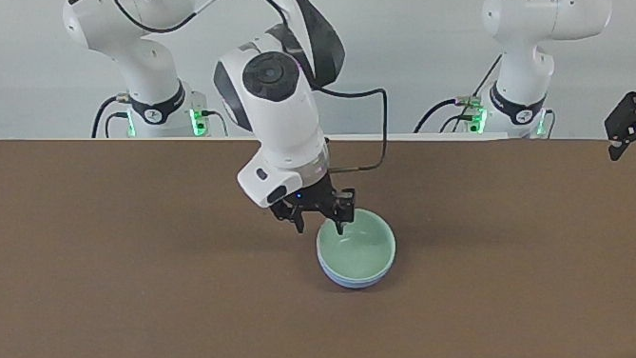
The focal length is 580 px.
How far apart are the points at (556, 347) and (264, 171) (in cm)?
56.3
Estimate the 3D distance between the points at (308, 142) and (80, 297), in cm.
53.1
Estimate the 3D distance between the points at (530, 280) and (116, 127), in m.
1.01
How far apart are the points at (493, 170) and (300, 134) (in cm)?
60.0
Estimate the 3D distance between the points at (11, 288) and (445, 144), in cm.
88.1
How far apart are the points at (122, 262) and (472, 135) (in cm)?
85.6
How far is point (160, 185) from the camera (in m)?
1.17
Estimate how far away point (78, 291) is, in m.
1.02
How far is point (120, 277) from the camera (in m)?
1.04
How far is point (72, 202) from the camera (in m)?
1.14
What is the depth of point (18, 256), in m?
1.06
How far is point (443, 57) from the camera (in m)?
1.84
